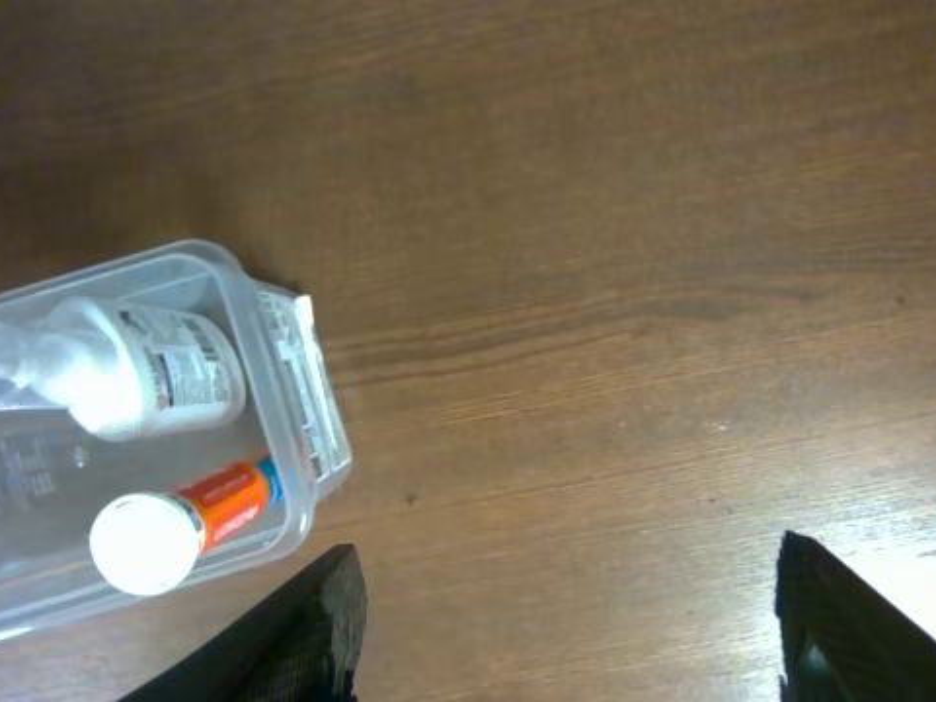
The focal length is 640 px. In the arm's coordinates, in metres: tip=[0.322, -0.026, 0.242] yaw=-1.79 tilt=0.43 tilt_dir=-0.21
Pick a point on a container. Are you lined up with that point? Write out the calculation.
Container: at (28, 476)
Spot straight below the gripper: (548, 414)
Offset right in the image ≈ -0.294 m
Offset up in the image ≈ -0.038 m
Image right, in the arm's axes = (cos(yaw), sin(yaw)) = (cos(-1.79), sin(-1.79)) = (-0.217, -0.976)
Image up, in the arm's axes = (-sin(yaw), cos(yaw)) = (0.976, -0.217)
Move = offset right * image right + offset up * image up = -0.294 * (-0.217, -0.976) + (-0.038) * (0.976, -0.217) = (0.027, 0.295) m
Goal = tip + move = (0.322, -0.026) + (0.027, 0.295) = (0.349, 0.269) m
Length of the move = sqrt(0.027^2 + 0.295^2) = 0.296 m
Lined up (within 0.02 m)? 0.296 >= 0.02, so no
